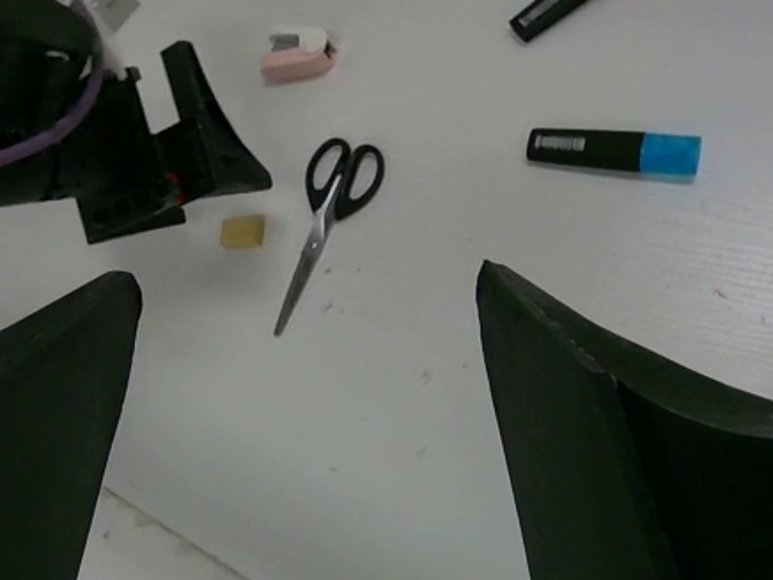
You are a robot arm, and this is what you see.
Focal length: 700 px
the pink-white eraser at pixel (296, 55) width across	4.3 centimetres
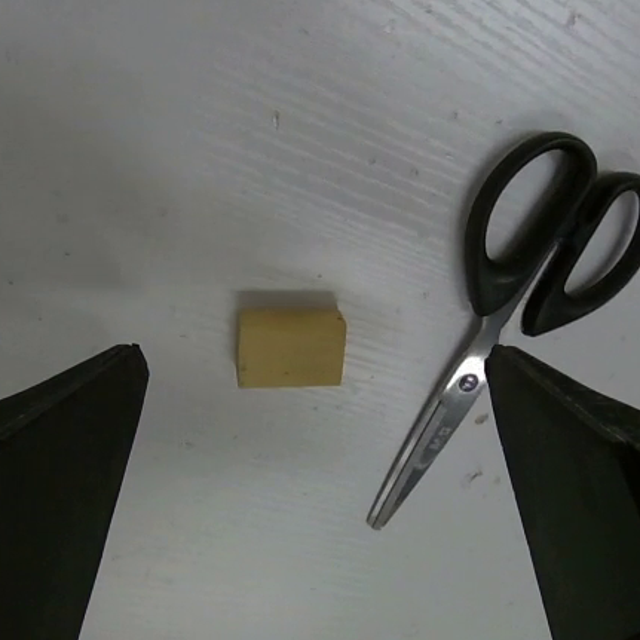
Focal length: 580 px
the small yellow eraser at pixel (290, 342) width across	3.2 centimetres
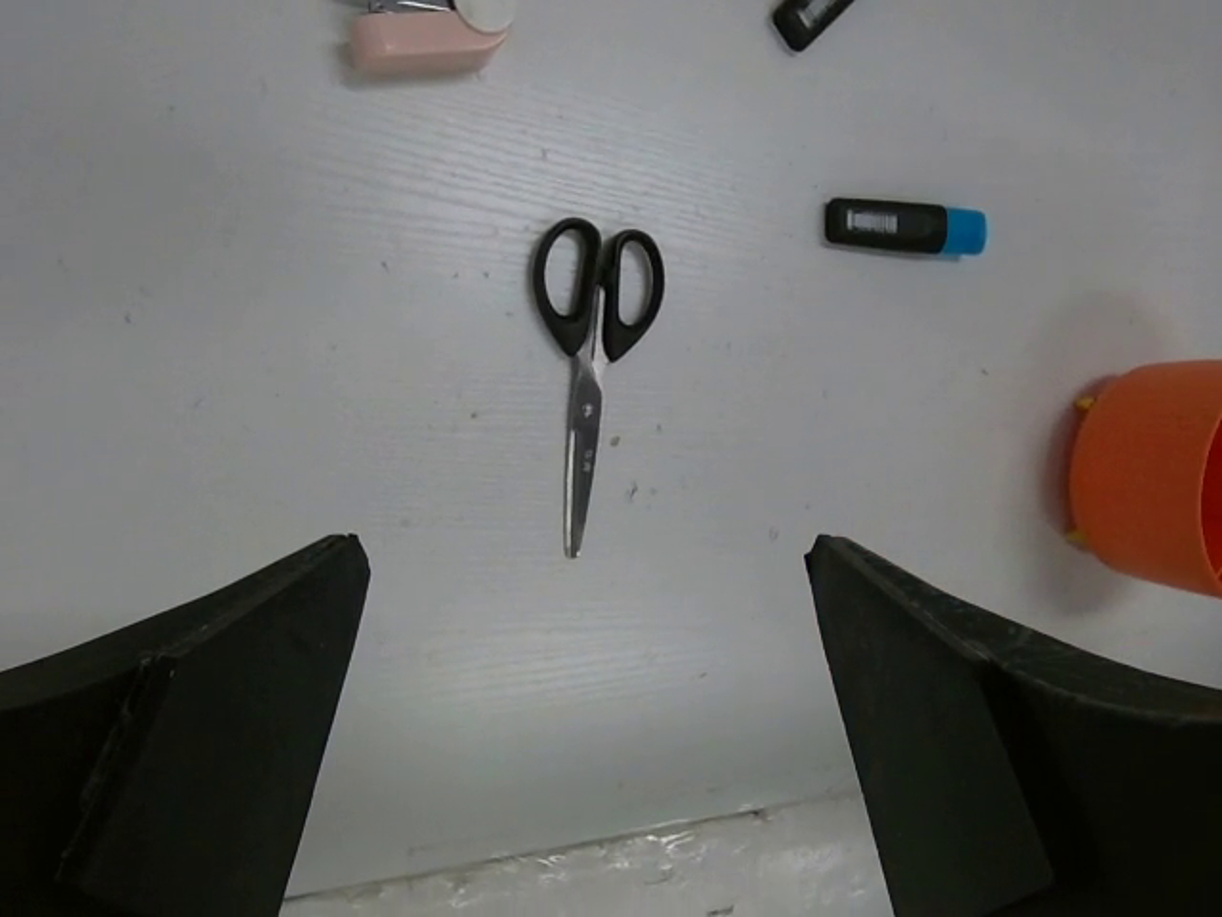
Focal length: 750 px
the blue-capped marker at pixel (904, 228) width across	2.6 centimetres
